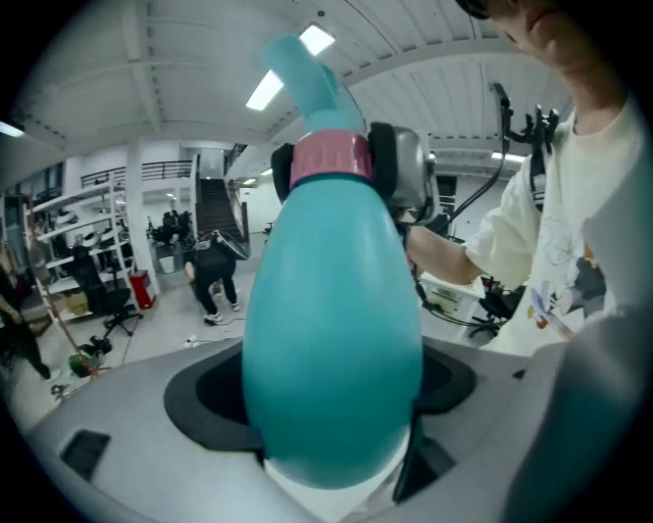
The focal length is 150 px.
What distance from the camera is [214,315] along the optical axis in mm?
1787

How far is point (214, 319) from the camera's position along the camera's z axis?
1.708m
